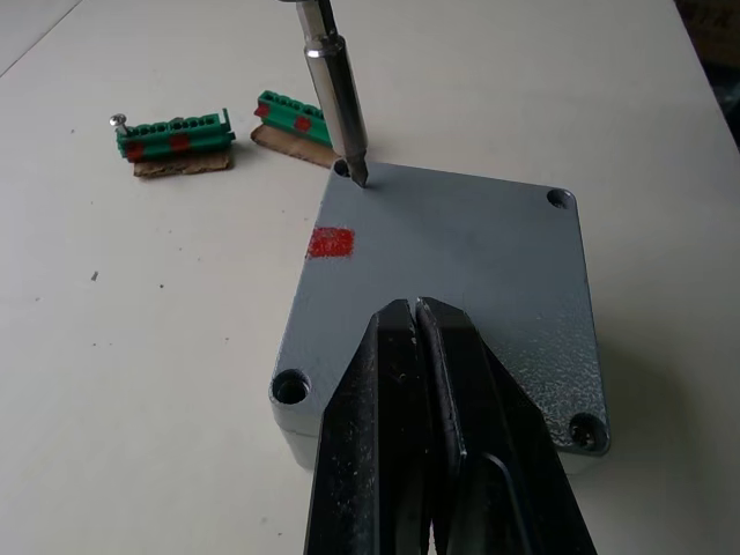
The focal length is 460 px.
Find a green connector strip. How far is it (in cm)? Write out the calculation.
Location: (281, 112)
Endpoints: (291, 132), (301, 103)
Apparent span = sqrt((301 - 291)**2 + (132 - 103)**2) = 31 px
True span ~ 1.5 cm
Depth = focal length * true span / apparent span = 460 * 1.5 / 31 = 22.3 cm
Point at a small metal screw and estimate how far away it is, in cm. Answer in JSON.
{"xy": [117, 120], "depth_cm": 19.0}
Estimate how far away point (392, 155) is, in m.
0.225
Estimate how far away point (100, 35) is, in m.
0.265
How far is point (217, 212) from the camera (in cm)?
19.8
